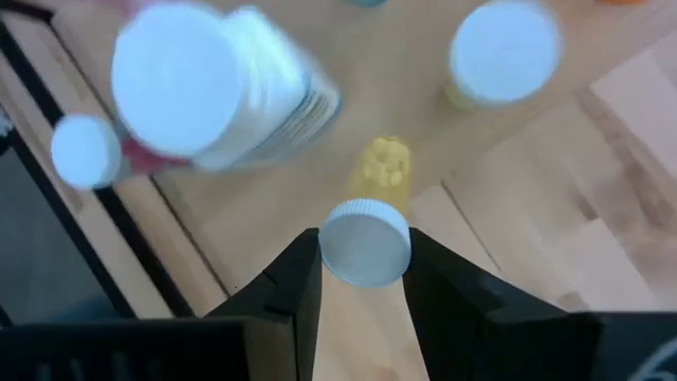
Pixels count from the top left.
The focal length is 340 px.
**Question:** Suppose the picture is mirrored top-to-bottom. Is the small bottle at (226, 95) then to the left or right of the small cap at (506, 43)?
a) left
b) right
**Answer:** a) left

**Question:** Which direction, left or right, should a viewer glance to move from the small cap at (506, 43) over to the white cap at (365, 243) in this picture?
a) right
b) left
**Answer:** b) left

**Question:** Knock the small bottle at (226, 95) into the white cap at (365, 243): which way does the white cap at (365, 243) go on camera, left or right?
a) right
b) left
**Answer:** a) right

**Question:** If your eyes travel down the frame, which of the small bottle at (226, 95) or the white cap at (365, 243) is the final one they meet?
a) the small bottle
b) the white cap
**Answer:** b) the white cap

**Question:** If the image were displayed upside down on a monitor, which of the small cap at (506, 43) or the white cap at (365, 243) would a viewer see further down the screen?
a) the white cap
b) the small cap
**Answer:** b) the small cap

